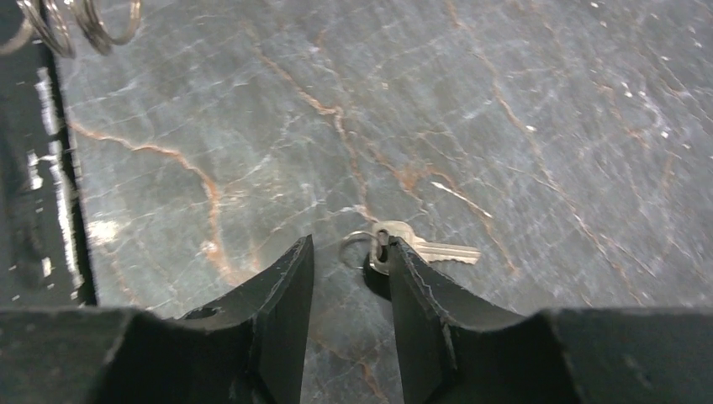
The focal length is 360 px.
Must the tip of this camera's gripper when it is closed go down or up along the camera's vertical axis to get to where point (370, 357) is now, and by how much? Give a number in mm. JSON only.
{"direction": "down", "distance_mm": 47}

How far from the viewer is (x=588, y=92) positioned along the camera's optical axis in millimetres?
206

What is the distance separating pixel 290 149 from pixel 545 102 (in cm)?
14.1

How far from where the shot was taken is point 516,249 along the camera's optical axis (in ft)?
0.575

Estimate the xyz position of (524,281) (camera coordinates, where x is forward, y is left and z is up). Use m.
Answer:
(0.172, -0.081, -0.037)

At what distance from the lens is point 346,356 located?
0.149 meters

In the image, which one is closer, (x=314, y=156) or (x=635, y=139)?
(x=314, y=156)

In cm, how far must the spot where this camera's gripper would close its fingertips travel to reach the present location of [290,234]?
2.7

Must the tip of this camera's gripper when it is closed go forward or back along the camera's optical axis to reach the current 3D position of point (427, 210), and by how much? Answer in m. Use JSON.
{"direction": "forward", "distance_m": 0.021}

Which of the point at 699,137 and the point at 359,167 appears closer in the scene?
the point at 359,167

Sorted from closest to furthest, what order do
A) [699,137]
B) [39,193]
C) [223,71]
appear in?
[39,193]
[223,71]
[699,137]

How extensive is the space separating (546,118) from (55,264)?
0.773ft

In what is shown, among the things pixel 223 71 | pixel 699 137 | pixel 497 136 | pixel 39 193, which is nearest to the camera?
pixel 39 193

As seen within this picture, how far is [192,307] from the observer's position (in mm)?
142

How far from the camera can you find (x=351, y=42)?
182mm

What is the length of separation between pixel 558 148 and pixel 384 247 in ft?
0.369

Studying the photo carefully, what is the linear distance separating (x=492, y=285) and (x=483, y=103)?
0.093 meters

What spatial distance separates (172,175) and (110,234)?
0.032 metres

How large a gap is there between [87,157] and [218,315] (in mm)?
117

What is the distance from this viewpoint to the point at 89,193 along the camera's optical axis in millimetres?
143

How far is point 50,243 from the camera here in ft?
0.448

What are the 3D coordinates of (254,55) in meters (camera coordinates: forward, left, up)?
(0.170, 0.047, 0.070)

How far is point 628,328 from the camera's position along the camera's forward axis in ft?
0.107

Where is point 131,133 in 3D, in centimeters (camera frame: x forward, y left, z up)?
(15.1, 9.4, 2.9)

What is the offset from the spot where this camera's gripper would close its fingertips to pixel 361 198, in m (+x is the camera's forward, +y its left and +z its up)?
(0.016, -0.005, 0.019)

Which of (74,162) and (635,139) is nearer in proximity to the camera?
(74,162)

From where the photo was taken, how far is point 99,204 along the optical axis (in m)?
0.143
